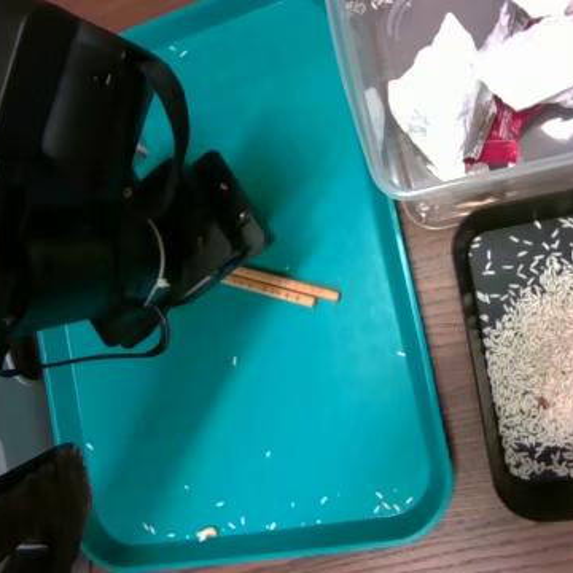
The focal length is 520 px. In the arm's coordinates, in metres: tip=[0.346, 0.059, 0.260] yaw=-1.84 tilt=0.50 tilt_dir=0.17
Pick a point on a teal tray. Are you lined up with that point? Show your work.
Teal tray: pixel (253, 432)
Going straight down, the gripper lands at: (422, 347)
Offset right in the image ≈ -0.125 m
Offset up in the image ≈ -0.069 m
Image right, in the arm's axes = (cos(yaw), sin(yaw)) = (cos(-1.84), sin(-1.84)) = (-0.266, -0.964)
Image up, in the arm's axes = (-sin(yaw), cos(yaw)) = (0.964, -0.266)
Move = offset right * image right + offset up * image up = -0.125 * (-0.266, -0.964) + (-0.069) * (0.964, -0.266) = (-0.033, 0.139) m
Goal = tip + move = (0.346, 0.059) + (-0.033, 0.139) = (0.313, 0.198) m
Distance to move = sqrt((-0.033)^2 + 0.139^2) = 0.143 m
Lined up (within 0.02 m)? 0.143 >= 0.02, so no
